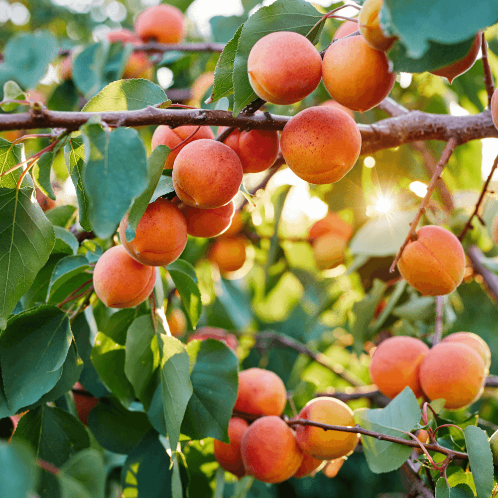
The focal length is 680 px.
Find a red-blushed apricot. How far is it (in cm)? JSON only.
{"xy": [321, 144], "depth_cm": 39.2}
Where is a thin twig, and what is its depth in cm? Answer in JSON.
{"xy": [427, 198], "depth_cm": 45.5}
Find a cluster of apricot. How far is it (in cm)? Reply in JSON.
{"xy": [277, 435], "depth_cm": 49.7}
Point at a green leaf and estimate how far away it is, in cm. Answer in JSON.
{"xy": [112, 175], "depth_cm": 35.0}
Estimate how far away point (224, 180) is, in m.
0.401
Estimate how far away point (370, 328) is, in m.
0.666
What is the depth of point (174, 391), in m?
0.445
